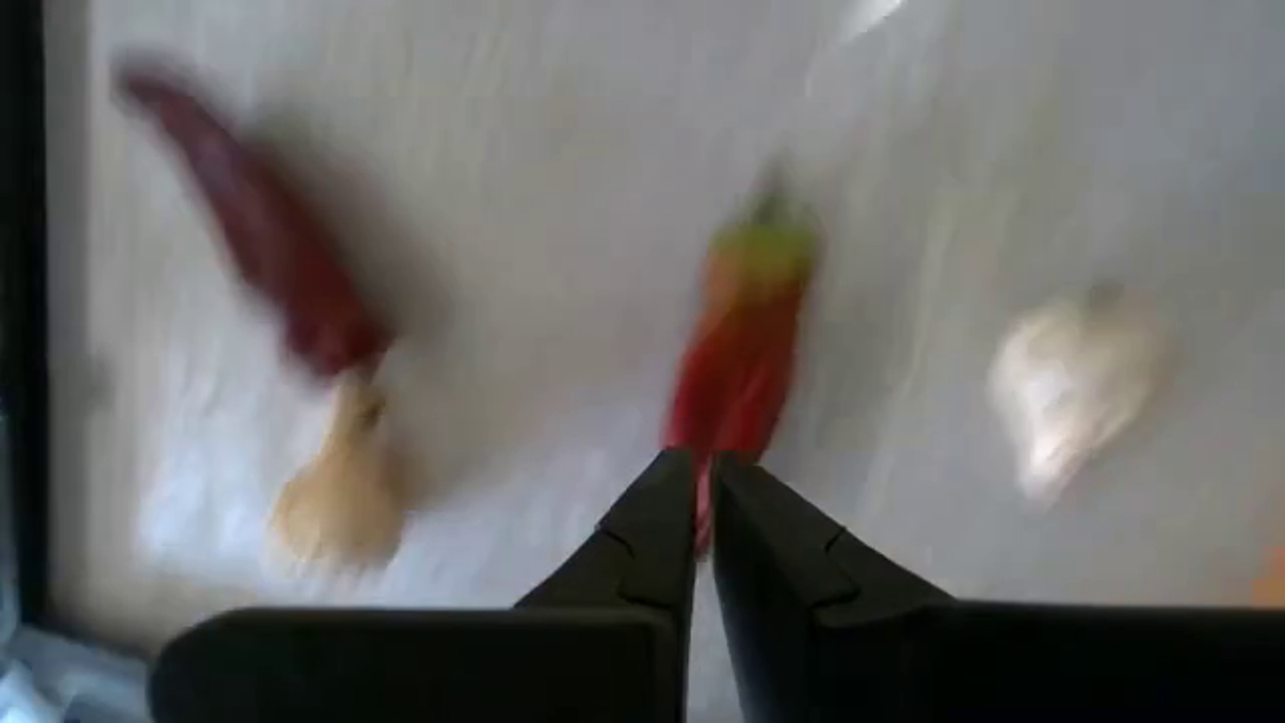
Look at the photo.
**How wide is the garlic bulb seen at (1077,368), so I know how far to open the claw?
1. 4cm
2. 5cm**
2.

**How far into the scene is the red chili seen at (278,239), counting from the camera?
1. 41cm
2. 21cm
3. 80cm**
2.

